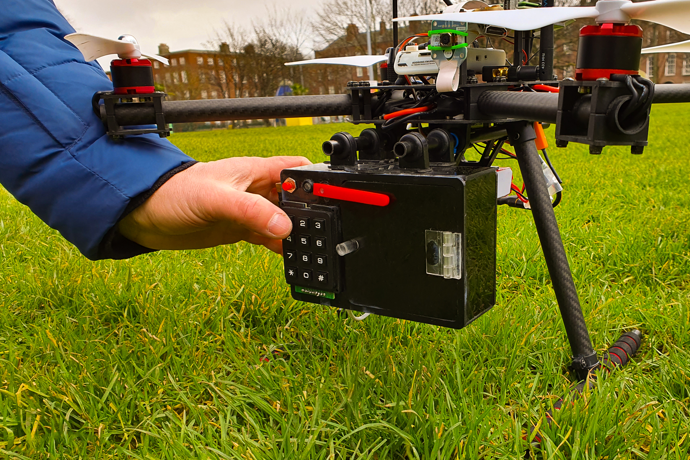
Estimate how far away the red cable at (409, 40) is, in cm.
47.5
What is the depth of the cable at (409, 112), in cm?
47.0
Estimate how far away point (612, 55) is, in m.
0.262
